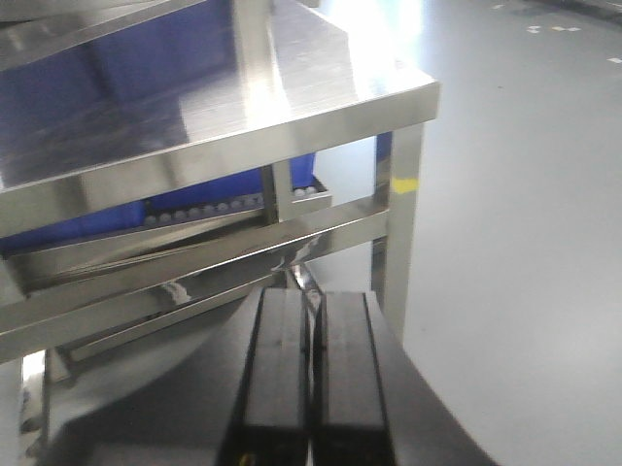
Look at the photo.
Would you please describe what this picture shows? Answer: A dark gripper points toward a shiny metal frame with a flat top and some blue surfaces behind it, standing on a smooth grey floor.
Which is farther away in this picture, point 206,163 or point 491,116? Answer: point 491,116
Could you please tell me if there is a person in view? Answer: No, there is no person in view.
Which is closer to the camera if you compare point 593,345 and the steel shelf rack at pixel 293,108? Answer: steel shelf rack at pixel 293,108
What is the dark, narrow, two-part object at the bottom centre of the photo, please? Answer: The gripper's fingers
distance from camera to point 399,402, in millimetres? Roughly is fine. Answer: 80
